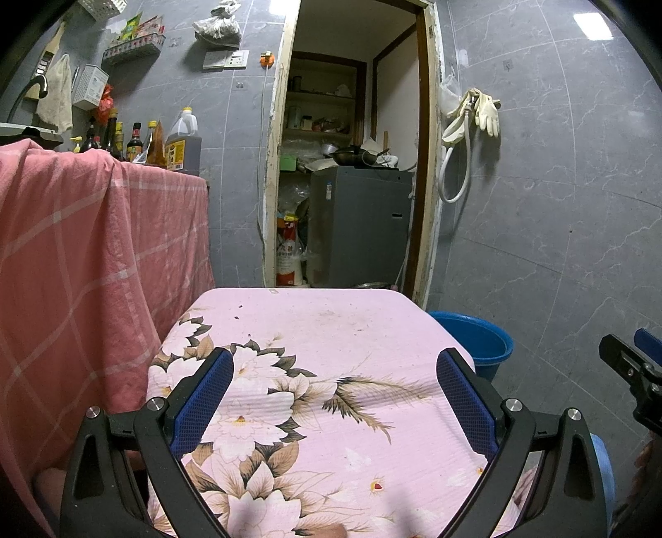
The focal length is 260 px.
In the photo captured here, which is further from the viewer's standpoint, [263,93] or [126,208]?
[263,93]

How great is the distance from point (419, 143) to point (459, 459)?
49.06 inches

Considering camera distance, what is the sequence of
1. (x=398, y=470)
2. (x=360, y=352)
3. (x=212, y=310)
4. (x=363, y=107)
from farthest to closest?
(x=363, y=107), (x=212, y=310), (x=360, y=352), (x=398, y=470)

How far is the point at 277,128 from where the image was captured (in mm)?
781

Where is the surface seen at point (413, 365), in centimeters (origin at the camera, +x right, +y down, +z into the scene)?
(10.5, 11.2, 30.4)

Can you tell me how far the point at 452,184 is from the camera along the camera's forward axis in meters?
1.004

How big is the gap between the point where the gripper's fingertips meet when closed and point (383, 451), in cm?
14.3

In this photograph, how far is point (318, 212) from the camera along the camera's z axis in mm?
1551

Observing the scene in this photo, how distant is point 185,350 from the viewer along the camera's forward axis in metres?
0.286

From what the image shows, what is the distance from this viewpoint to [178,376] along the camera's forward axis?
23.5cm

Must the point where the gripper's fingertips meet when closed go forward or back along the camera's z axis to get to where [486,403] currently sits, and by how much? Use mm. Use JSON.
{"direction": "back", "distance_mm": 65}

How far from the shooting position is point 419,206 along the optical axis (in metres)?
1.125

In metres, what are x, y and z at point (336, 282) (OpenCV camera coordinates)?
(0.022, 0.019, 1.438)

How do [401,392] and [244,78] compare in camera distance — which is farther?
[244,78]

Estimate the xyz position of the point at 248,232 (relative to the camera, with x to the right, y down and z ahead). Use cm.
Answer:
(-30.3, -16.6, 86.8)

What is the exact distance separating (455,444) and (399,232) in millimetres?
1375

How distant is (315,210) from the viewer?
1.609 metres

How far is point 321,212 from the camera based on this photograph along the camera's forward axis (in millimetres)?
1494

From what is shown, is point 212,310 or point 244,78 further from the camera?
point 244,78

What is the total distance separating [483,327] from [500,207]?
53.2 cm

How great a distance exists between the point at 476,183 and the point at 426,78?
1.958ft

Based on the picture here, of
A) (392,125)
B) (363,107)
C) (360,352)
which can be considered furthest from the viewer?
(363,107)

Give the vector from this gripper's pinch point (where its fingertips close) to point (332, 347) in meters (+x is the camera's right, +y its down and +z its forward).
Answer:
(0.001, 0.060, 0.212)

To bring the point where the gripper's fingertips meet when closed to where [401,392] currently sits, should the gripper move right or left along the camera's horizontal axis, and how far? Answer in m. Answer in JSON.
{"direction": "right", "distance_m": 0.079}

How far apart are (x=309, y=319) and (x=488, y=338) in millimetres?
472

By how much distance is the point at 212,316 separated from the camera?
38.9 cm

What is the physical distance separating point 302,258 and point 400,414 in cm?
171.0
